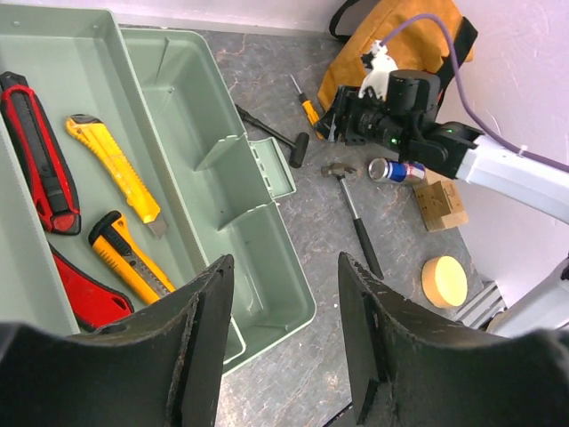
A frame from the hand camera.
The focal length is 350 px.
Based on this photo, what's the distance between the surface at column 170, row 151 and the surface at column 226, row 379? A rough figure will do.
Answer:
~0.34 meters
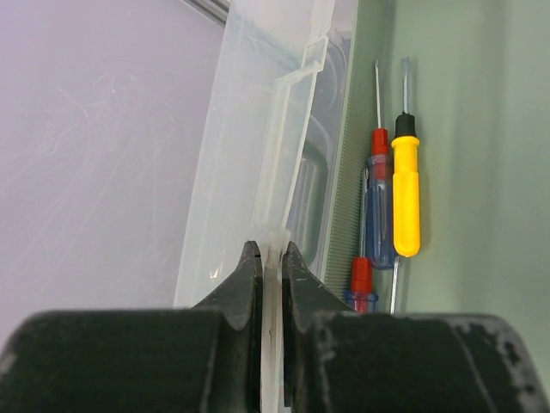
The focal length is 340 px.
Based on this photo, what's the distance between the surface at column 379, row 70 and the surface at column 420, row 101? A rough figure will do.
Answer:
~0.07 meters
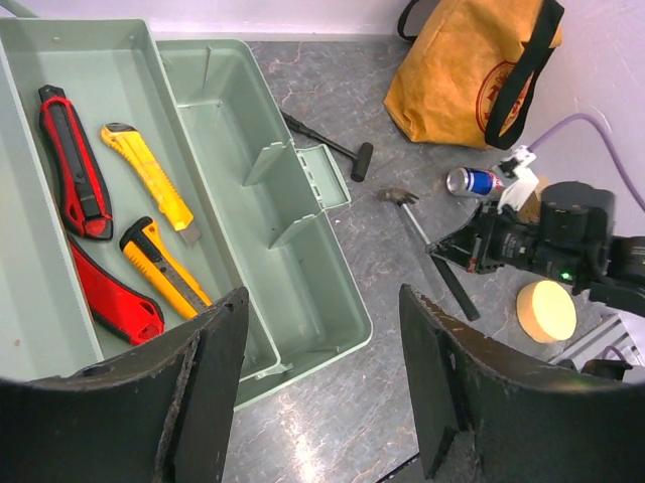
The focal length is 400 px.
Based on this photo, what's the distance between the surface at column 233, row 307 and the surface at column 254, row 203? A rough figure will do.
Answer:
~0.45 meters
